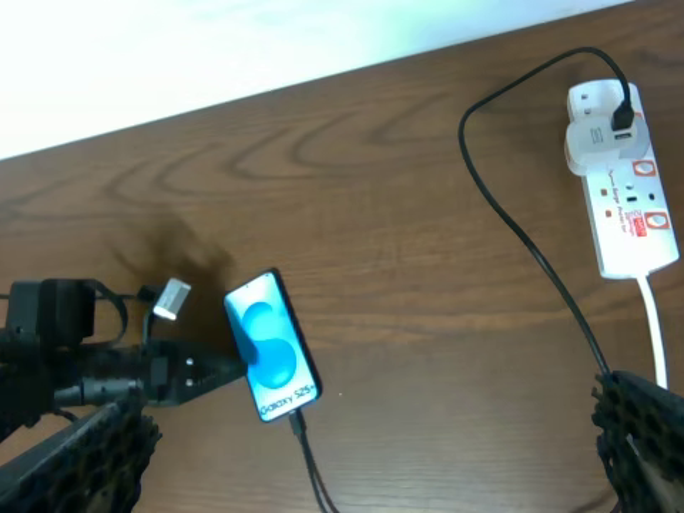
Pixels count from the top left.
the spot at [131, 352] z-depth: 46.1 centimeters
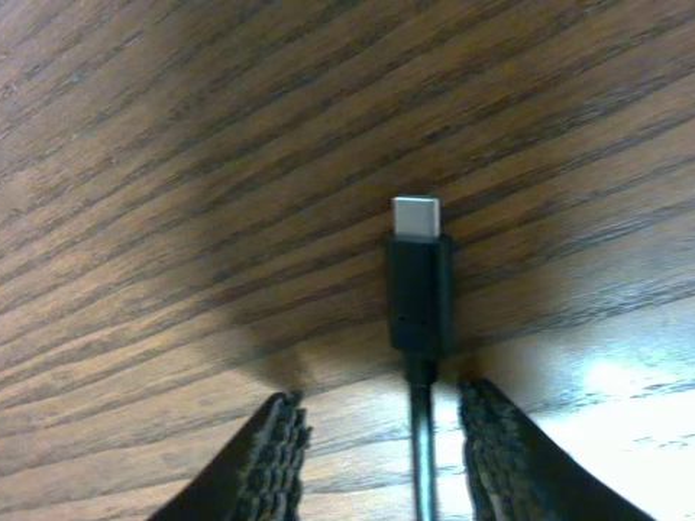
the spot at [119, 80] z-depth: 9.1 centimeters
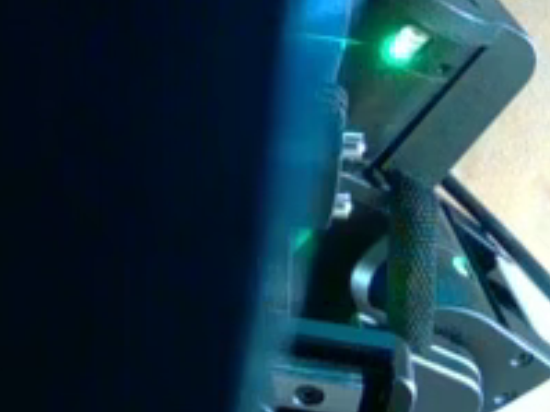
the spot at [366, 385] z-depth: 18.9 centimeters
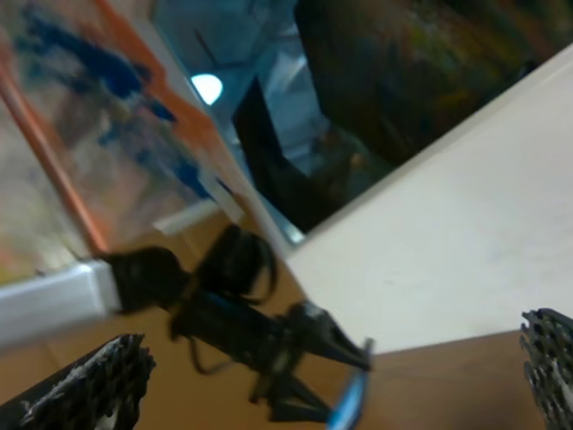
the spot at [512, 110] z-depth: 56.0 centimeters
